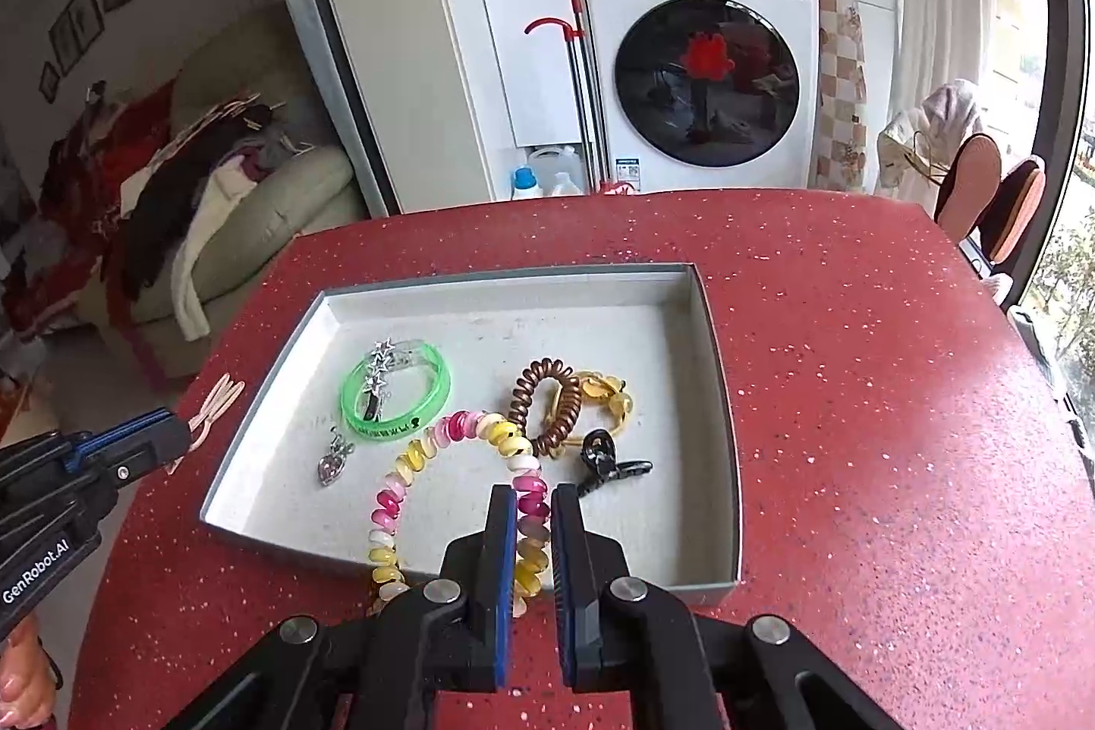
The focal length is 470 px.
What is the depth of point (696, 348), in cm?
27.5
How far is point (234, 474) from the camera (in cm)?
25.2
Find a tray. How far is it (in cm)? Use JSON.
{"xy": [632, 322], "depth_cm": 31.0}
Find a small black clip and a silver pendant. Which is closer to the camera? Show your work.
Small black clip: at (599, 452), depth ≈ 22.9 cm
Silver pendant: at (333, 462), depth ≈ 26.7 cm
Compare the depths: 22.9 < 26.7
Closer to the camera: small black clip
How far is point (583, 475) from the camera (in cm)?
23.8
